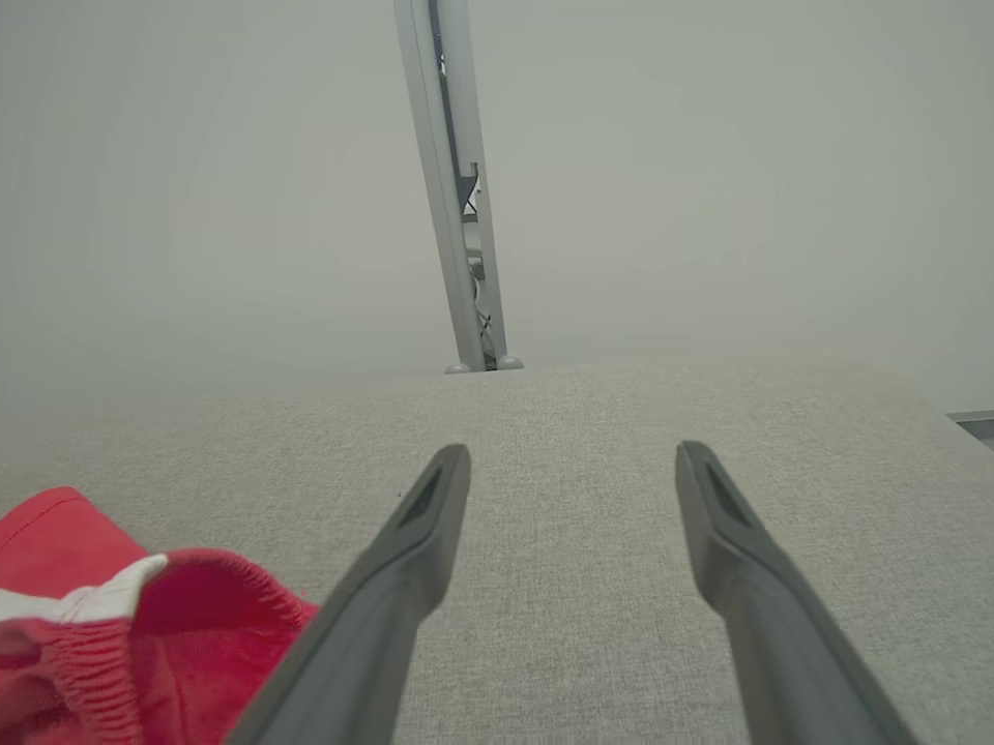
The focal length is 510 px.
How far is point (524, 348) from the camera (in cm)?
75.9
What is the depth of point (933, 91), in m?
0.609
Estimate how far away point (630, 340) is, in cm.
75.9
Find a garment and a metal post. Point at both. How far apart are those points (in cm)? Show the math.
Garment: at (60, 620), depth ~ 12.2 cm
Metal post: at (451, 207), depth ~ 64.9 cm
Gap across the image ~ 31.3 cm
Depth gap = 64.9 - 12.2 = 52.7 cm
Straight-line distance = sqrt(gap across the image**2 + depth gap**2) = sqrt(31.3**2 + 52.7**2) = 61.3 cm
